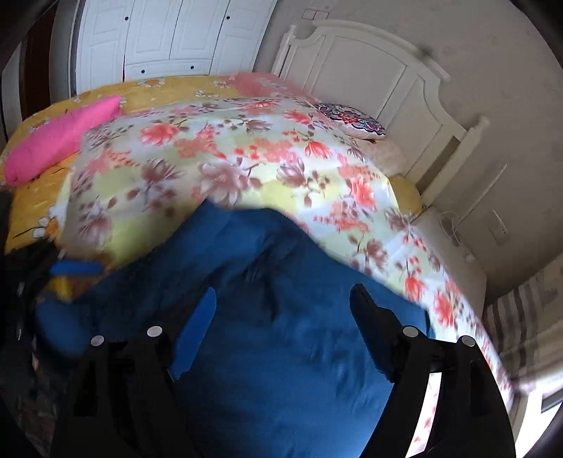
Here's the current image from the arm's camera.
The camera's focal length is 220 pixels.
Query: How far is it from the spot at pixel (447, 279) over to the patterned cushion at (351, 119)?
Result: roughly 77.0 centimetres
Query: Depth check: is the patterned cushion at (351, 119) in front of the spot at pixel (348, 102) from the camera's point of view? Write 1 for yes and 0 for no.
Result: 1
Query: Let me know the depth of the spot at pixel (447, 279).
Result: It's roughly 37.5 centimetres from the lens.
